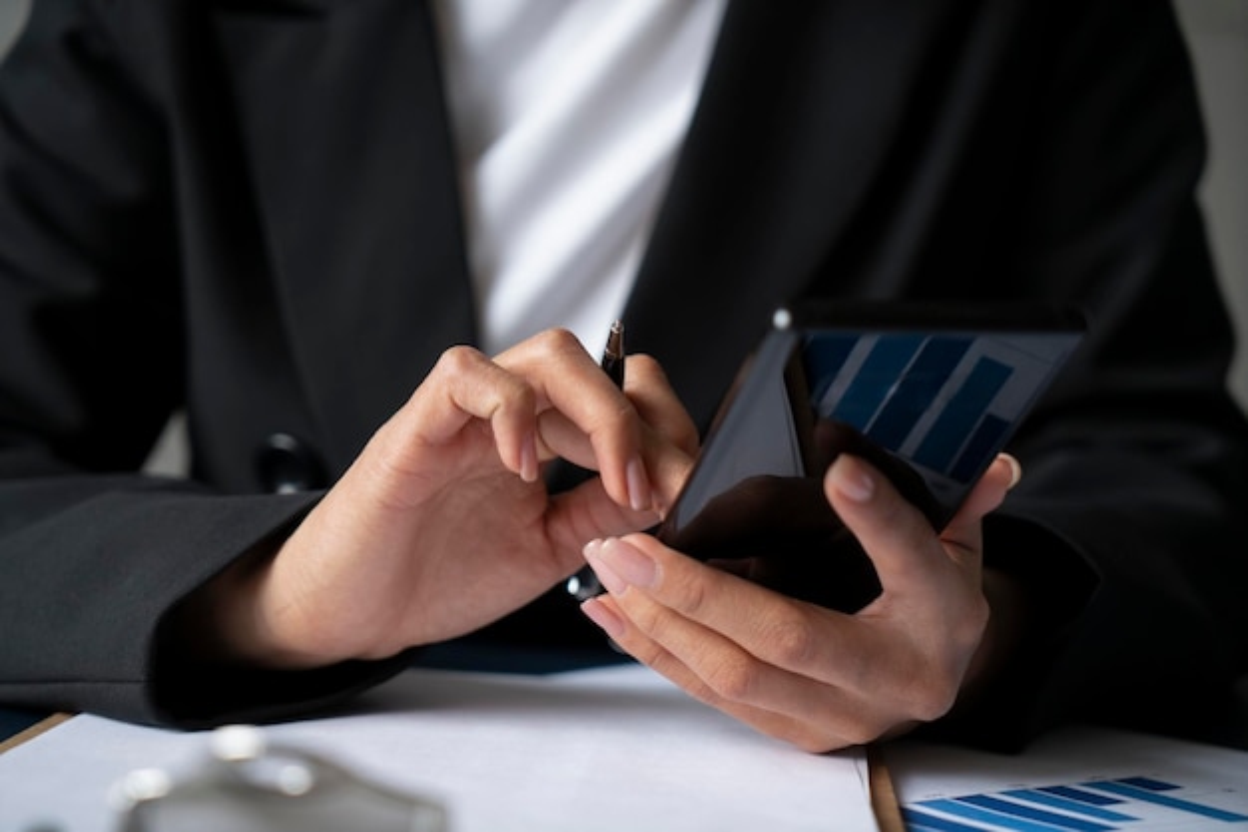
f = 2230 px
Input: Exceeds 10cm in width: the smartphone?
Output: Nope
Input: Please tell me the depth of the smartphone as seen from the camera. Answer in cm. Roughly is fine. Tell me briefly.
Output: Around 59cm.
